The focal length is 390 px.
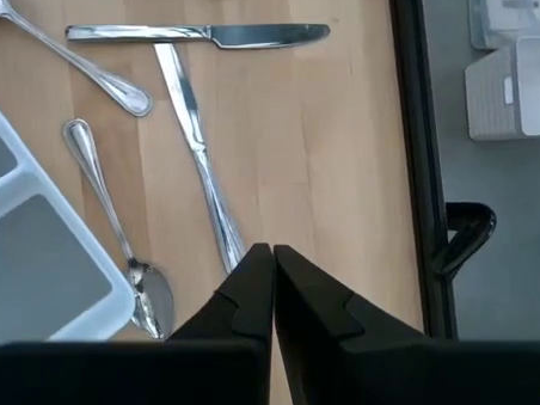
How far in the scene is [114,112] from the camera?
298 mm

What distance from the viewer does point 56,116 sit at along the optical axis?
0.285 meters

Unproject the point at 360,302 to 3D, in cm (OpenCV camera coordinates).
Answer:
(1.6, 1.8, 7.3)

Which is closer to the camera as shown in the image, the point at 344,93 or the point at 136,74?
the point at 136,74

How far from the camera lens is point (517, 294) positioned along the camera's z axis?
58.51 inches

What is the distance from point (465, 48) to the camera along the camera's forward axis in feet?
4.721

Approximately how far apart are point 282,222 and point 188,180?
89 millimetres

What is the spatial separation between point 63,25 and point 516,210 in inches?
63.11

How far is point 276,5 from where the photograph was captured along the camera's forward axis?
34.1cm

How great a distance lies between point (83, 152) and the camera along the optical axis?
0.290 m

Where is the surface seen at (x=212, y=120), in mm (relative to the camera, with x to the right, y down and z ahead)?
(-49, -69, 323)

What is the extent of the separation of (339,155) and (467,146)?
4.109 ft

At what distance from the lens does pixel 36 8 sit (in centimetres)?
28.1

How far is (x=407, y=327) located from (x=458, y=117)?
153.1 centimetres

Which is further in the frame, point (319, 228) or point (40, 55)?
point (319, 228)

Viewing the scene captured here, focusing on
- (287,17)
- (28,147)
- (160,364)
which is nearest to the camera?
(160,364)

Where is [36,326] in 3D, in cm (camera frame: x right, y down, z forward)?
(-17.6, 9.4, 27.7)

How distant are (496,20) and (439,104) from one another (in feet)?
1.168

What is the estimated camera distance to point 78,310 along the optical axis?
11.25 inches

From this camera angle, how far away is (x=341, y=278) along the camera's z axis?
0.358 metres

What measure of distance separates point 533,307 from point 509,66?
0.859 metres

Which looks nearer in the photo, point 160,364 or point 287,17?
point 160,364

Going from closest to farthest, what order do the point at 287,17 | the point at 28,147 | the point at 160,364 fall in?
1. the point at 160,364
2. the point at 28,147
3. the point at 287,17
